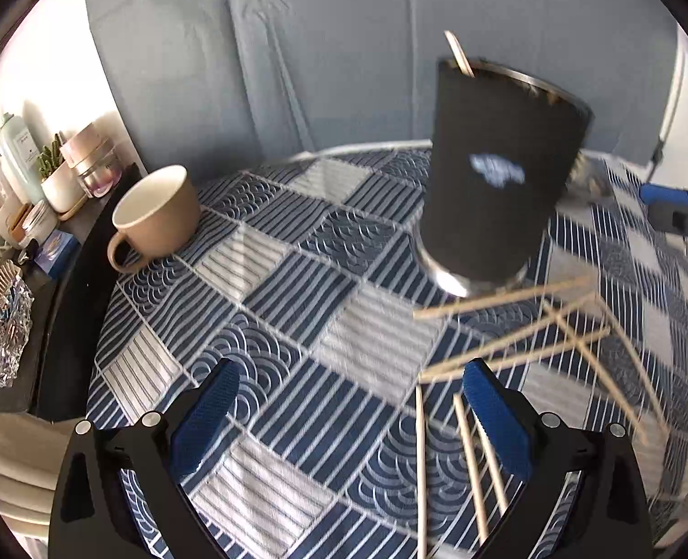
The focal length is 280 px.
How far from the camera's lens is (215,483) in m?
0.14

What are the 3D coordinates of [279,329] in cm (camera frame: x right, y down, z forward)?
(-5.0, 3.8, 20.7)

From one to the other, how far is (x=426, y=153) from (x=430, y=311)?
0.25 metres

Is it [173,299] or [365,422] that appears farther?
[173,299]

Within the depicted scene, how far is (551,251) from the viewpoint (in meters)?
0.23

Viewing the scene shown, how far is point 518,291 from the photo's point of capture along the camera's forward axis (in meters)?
0.21

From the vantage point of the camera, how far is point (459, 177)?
0.502 feet

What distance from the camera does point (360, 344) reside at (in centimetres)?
19.6

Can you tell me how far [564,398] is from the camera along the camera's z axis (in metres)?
0.15

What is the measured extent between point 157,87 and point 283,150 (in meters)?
0.20

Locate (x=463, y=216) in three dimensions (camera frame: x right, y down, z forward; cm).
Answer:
(7.9, -4.2, 17.0)

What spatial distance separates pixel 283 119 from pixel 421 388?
332 millimetres

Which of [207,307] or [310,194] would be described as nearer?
[207,307]

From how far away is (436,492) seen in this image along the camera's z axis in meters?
0.13

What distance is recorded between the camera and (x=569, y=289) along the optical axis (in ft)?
0.68

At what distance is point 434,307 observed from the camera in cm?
21.0

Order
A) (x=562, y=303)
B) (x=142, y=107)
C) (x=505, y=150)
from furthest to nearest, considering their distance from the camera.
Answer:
(x=142, y=107) > (x=562, y=303) > (x=505, y=150)

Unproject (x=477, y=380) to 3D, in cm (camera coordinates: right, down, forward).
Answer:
(5.2, 3.9, 9.5)

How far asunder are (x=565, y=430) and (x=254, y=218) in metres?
0.31

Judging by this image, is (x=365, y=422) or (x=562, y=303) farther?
(x=562, y=303)

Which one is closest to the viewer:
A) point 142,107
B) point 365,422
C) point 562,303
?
point 365,422

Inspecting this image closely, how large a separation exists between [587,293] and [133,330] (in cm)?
45.0

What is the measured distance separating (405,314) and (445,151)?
121 millimetres
